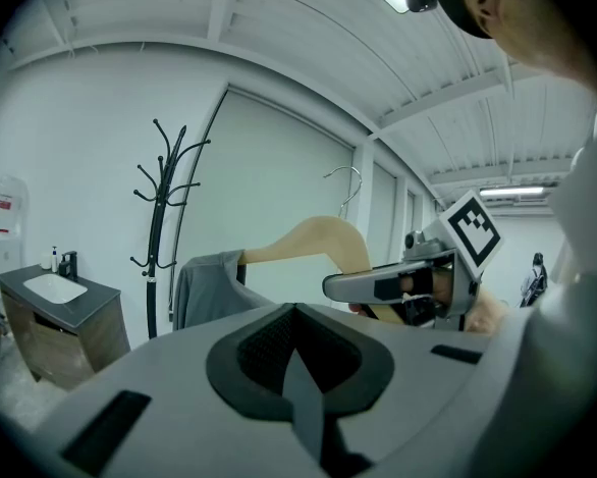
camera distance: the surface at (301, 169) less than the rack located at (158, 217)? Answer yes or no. no
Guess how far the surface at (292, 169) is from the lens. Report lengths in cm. 133.8 centimetres
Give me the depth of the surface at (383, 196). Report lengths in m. 2.042 metres
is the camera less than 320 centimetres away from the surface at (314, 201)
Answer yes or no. yes
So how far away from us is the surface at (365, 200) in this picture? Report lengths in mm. 1614 millimetres
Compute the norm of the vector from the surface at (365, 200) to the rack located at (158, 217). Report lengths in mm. 1781 millimetres
